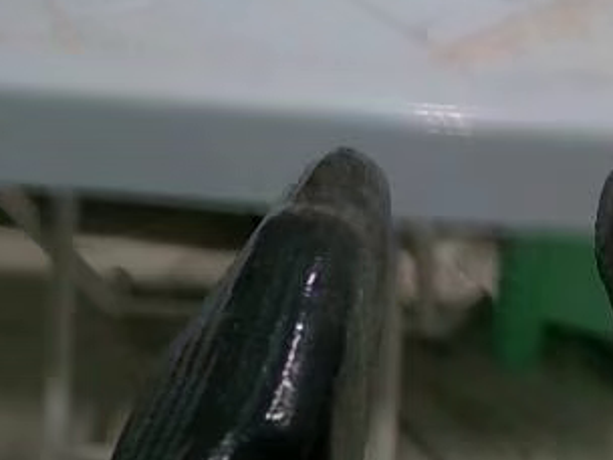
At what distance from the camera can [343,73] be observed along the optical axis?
0.926 feet

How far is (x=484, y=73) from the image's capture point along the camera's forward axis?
0.922 feet

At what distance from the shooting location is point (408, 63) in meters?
0.29

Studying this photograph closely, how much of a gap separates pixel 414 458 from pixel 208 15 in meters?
0.80

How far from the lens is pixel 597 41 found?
0.30 m

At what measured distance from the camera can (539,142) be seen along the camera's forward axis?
25.6 cm

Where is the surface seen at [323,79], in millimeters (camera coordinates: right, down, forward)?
(6, -51, 278)

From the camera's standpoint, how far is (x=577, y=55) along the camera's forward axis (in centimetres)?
29.3

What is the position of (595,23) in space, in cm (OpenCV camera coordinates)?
(11.9, -8.5, 31.9)

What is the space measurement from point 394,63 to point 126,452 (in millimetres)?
241

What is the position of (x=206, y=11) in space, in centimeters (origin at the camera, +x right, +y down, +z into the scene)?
(-4.0, -8.8, 32.8)

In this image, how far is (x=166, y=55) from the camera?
295 millimetres

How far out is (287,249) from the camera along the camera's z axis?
72 millimetres

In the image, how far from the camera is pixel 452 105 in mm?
262
